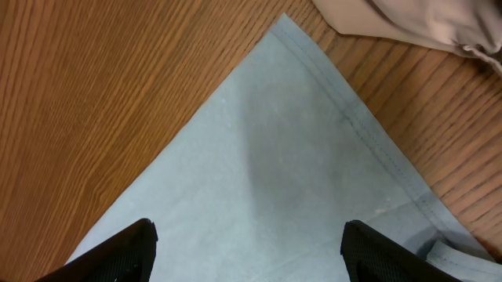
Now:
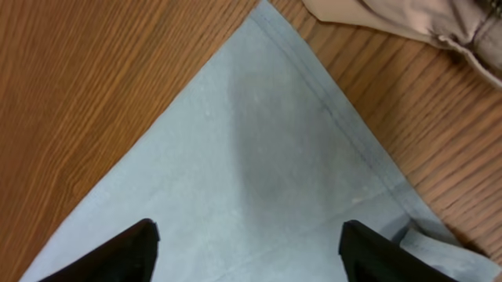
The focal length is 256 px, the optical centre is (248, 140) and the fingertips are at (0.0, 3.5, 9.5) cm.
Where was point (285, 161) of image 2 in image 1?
[304, 171]
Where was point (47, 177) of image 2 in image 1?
[76, 186]
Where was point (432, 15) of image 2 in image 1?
[456, 26]
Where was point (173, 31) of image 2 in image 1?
[196, 46]
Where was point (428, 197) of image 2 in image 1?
[456, 209]
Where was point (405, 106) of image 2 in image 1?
[429, 116]
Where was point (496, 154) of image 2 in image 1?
out of view
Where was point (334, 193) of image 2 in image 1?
[355, 203]
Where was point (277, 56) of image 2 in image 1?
[297, 69]
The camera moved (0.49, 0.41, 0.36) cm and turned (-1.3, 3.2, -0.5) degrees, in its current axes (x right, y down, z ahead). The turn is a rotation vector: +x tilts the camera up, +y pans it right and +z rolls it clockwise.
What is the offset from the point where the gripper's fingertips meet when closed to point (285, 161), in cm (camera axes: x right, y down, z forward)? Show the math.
Same point in image 1: (304, 171)
Lens distortion: small
Corrected for the turn = (304, 171) rotated by (1.3, -3.2, 0.5) degrees = (289, 165)
Disparity in x = 289 - 285 = 4 px, too small to triangulate
Depth: about 19.4 cm
Right of the camera = (x - centre x) * depth / focal length = (285 - 248) * 19.4 / 256 = 2.8 cm
Down from the camera = (y - centre y) * depth / focal length = (161 - 140) * 19.4 / 256 = 1.6 cm
From the fingertips = (right, down, depth) - fingertips = (2.8, 1.6, 19.4) - (0.0, 3.5, 9.5) = (2.8, -1.9, 9.9) cm
Between the fingers? no
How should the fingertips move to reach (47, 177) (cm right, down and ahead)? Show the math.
Same point in image 1: (76, 186)
Lens distortion: small
Corrected for the turn = (76, 186) rotated by (1.3, -3.2, 0.5) degrees = (55, 180)
Disparity in x = 55 - 47 = 8 px, too small to triangulate
Depth: about 25.0 cm
Right of the camera: about -20.0 cm
Down from the camera: about 3.7 cm
From the fingertips = (right, down, depth) - fingertips = (-20.0, 3.7, 25.0) - (0.0, 3.5, 9.5) = (-20.0, 0.2, 15.5) cm
Between the fingers? no
